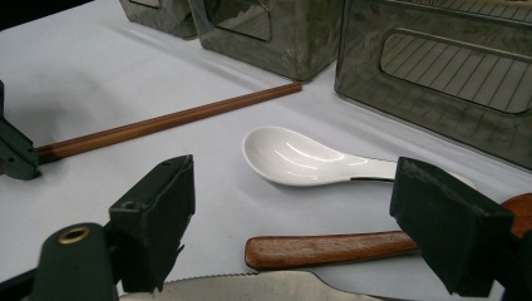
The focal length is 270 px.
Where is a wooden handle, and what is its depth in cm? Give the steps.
Location: (274, 252)
Edges: (329, 236), (331, 262)
Size in pixels = sqrt((331 - 329)^2 + (262 - 236)^2) = 26 px
Physical size ≈ 1.2 cm
Depth = focal length * physical size / size in pixels = 270 * 1.2 / 26 = 12.5 cm
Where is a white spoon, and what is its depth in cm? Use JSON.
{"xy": [294, 161], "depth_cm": 17.2}
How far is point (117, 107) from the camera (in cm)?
25.0
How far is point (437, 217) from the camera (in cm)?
7.4
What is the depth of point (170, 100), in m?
0.247
